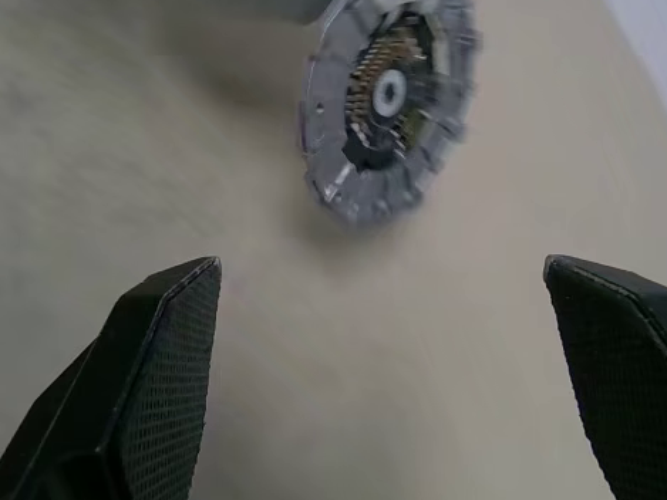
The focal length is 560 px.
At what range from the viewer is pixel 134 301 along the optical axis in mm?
77

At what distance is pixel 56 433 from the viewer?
6.0 cm

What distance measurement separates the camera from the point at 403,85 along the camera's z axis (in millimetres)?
204

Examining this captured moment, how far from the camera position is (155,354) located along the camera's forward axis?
6.9cm

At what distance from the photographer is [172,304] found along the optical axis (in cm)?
7.7

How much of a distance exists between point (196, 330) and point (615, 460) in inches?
2.50

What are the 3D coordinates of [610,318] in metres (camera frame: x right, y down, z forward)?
(0.039, 0.010, 0.081)

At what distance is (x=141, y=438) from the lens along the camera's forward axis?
0.212 feet

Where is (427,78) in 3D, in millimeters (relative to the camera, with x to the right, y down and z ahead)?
(36, -65, 211)

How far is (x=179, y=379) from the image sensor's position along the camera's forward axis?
0.078 meters

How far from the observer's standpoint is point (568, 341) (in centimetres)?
9.7

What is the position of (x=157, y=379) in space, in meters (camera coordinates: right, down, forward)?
(-0.022, 0.016, 0.069)

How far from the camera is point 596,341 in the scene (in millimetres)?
86
